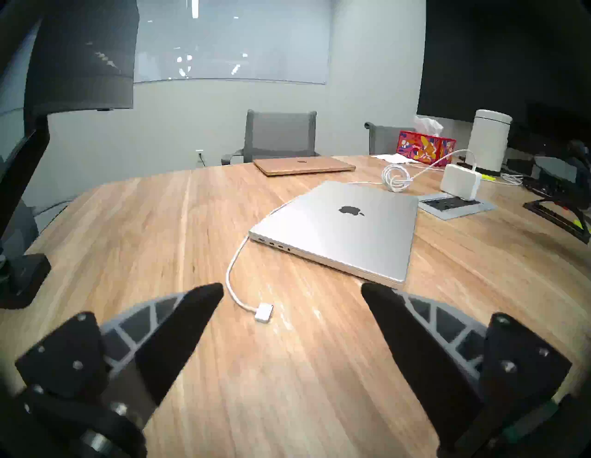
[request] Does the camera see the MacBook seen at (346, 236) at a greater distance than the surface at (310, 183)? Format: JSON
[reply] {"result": false}
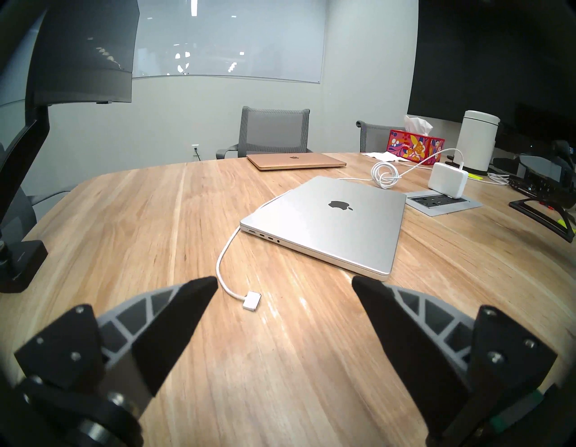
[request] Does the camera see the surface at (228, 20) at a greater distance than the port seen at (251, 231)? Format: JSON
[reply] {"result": true}
